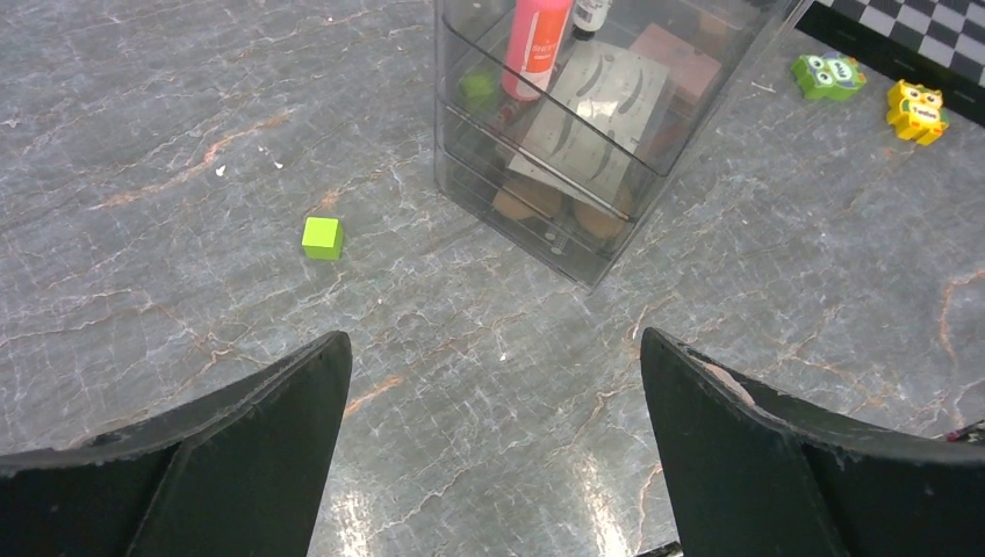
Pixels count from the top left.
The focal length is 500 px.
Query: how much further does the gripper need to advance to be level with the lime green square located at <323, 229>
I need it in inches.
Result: 7.8in
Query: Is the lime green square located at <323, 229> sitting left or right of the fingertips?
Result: left
